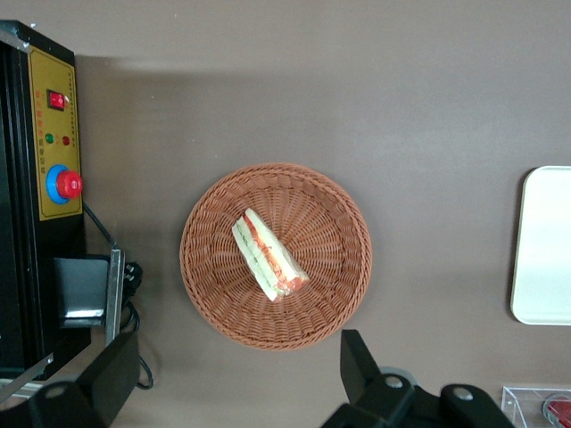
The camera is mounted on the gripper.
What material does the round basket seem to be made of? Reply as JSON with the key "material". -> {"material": "wicker"}
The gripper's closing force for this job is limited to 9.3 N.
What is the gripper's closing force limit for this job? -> The gripper's closing force is limited to 9.3 N.
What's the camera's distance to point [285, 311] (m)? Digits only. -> 0.582
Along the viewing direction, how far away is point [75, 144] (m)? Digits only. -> 0.540
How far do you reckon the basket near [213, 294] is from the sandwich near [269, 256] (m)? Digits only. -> 0.147
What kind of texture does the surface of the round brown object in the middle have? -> A woven texture
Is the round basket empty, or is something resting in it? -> The round basket has something resting in it.
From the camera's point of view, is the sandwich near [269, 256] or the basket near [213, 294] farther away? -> basket
